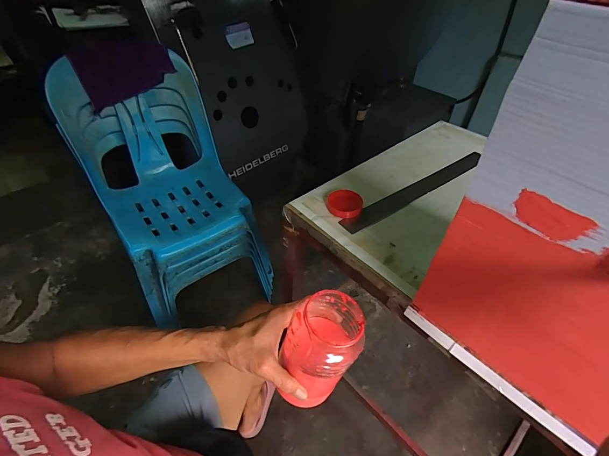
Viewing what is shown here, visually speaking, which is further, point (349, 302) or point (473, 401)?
point (473, 401)

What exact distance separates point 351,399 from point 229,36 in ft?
5.399

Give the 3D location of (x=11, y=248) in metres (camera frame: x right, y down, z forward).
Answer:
(-1.469, 0.104, 1.610)

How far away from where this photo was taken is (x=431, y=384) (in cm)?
116.2

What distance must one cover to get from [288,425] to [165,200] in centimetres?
84.9

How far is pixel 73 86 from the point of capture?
0.851 metres

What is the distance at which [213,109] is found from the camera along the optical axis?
154.5cm

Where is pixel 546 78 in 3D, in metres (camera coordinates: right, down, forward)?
(0.174, -0.107, 0.231)

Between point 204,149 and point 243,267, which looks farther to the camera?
point 243,267

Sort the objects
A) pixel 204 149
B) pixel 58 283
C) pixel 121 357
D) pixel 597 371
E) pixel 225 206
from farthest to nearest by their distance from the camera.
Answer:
1. pixel 58 283
2. pixel 204 149
3. pixel 225 206
4. pixel 121 357
5. pixel 597 371

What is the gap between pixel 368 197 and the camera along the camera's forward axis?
674mm

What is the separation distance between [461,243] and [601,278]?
0.119 m

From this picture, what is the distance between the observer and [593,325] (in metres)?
0.302

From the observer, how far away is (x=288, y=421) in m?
1.072

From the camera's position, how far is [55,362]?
37.6 centimetres

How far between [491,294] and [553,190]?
0.499 feet

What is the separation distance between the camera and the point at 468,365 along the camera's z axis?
0.454 metres

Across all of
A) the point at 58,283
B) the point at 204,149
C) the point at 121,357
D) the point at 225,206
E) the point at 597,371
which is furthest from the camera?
the point at 58,283

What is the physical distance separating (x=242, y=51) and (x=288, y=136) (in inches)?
19.19

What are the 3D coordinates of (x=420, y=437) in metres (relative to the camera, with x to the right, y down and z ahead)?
(0.380, 0.684, 1.049)

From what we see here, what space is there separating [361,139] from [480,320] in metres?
1.661

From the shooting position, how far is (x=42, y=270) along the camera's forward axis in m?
1.522

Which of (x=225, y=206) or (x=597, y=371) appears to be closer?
(x=597, y=371)
